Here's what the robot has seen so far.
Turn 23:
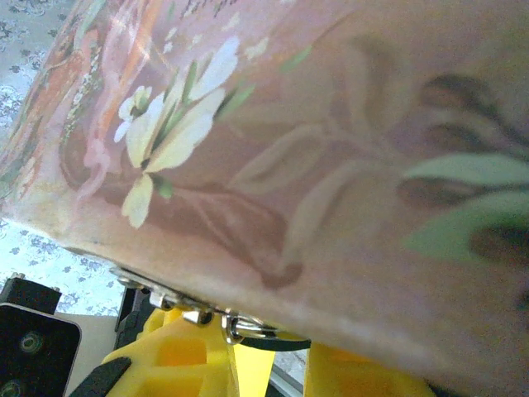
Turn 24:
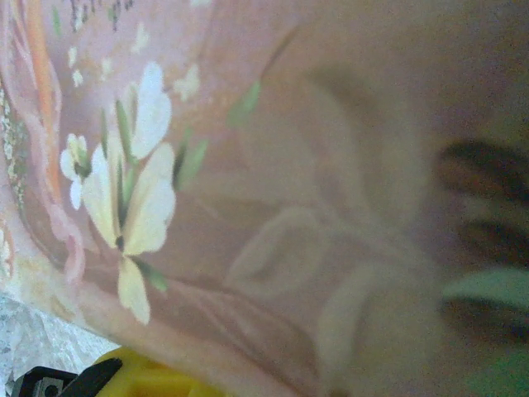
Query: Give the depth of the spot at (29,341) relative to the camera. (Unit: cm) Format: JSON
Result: {"value_cm": 40.3}
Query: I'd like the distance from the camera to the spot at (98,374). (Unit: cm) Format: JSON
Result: {"value_cm": 5.8}
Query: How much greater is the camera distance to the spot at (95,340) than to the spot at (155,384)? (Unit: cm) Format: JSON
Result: {"value_cm": 20.6}
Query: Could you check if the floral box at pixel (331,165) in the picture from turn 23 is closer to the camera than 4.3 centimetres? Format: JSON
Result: {"value": false}
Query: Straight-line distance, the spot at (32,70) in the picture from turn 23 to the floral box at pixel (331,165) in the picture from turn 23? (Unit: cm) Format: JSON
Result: {"value_cm": 64.5}
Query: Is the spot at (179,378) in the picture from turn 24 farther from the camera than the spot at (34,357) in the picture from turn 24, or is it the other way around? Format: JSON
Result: {"value": "spot at (34,357) in the picture from turn 24"}
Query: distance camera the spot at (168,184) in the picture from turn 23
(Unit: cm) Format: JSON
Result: {"value_cm": 8.7}
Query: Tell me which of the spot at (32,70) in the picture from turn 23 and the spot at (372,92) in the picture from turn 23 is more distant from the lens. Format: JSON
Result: {"value": "spot at (32,70) in the picture from turn 23"}
